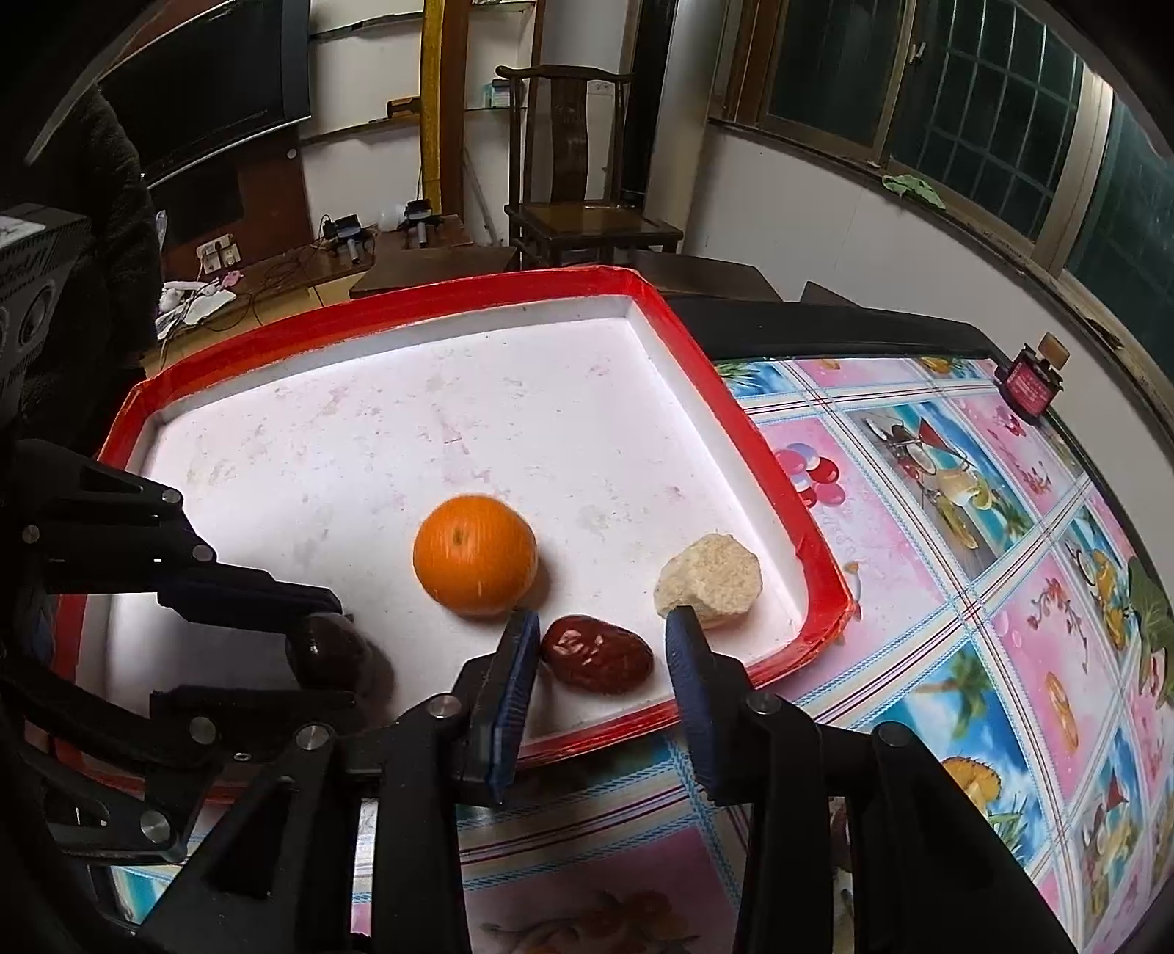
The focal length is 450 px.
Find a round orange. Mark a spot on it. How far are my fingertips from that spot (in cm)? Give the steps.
Where the fingertips would meet: at (602, 629), depth ~ 12.9 cm
Round orange: at (475, 555), depth ~ 11.7 cm
Ahead = object depth - fingertip depth = 11.7 - 12.9 = -1.2 cm
Right of the fingertips ~ -3.4 cm
Down from the fingertips ~ -2.3 cm
Straight-line distance = sqrt(ahead**2 + right**2 + down**2) = sqrt((-1.2)**2 + (-3.4)**2 + (-2.3)**2) = 4.3 cm
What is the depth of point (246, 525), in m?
0.142
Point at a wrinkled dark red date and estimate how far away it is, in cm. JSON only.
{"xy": [596, 655], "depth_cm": 11.7}
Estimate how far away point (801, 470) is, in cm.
20.3
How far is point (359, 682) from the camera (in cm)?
10.8
